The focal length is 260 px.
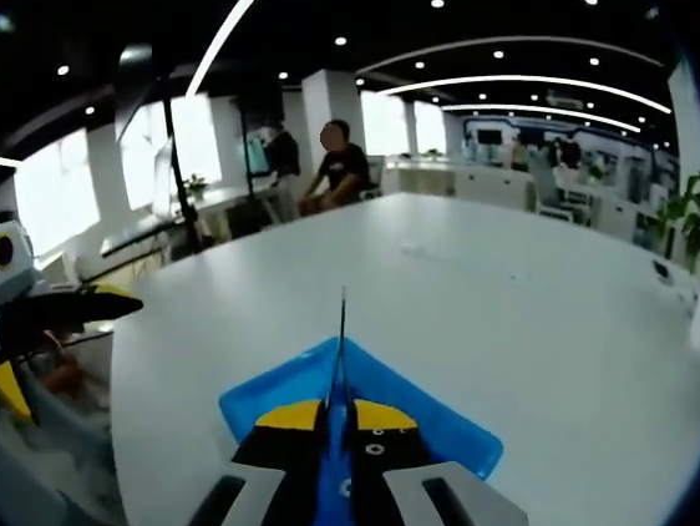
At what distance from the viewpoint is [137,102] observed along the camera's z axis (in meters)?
0.473

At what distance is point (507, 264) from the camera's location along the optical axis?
0.437 m

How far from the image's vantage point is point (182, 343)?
302 millimetres

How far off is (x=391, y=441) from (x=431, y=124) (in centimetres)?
651.3

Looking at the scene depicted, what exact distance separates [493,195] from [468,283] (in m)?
2.239

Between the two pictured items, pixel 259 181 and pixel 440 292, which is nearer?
pixel 440 292

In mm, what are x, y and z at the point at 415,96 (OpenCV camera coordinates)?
(1514, -3732, 4945)

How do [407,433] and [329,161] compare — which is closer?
[407,433]

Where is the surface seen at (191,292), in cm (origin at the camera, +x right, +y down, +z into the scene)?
(-30.9, 5.6, 44.5)

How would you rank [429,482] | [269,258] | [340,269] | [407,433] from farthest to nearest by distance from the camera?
[269,258], [340,269], [407,433], [429,482]

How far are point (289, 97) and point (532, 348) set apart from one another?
4690mm

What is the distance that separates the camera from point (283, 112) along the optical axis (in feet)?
5.031

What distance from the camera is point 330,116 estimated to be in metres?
3.239

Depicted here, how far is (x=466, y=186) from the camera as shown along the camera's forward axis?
93.63 inches

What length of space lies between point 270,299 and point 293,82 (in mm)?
4430

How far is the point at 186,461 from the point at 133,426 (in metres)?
0.087

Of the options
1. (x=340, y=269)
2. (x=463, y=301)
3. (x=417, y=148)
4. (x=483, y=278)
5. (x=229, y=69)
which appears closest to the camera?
(x=463, y=301)

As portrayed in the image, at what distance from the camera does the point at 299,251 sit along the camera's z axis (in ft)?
1.939

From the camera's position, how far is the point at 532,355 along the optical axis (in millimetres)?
231

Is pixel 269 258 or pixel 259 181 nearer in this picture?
pixel 269 258

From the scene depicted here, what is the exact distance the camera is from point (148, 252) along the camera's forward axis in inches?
120.50

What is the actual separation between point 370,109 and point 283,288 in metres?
4.994

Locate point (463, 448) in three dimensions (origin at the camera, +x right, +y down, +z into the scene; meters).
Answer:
(0.077, 0.119, 0.129)
